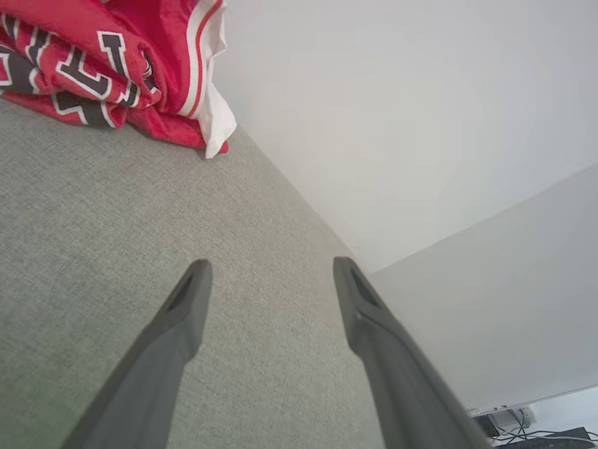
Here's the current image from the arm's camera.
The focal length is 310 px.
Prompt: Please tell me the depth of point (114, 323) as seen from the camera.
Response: 15.0 cm

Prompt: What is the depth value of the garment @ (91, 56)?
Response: 16.1 cm

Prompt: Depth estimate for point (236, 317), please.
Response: 21.4 cm

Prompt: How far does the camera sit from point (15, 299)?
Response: 12.2 cm

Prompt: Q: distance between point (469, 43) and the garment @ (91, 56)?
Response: 56.6 cm

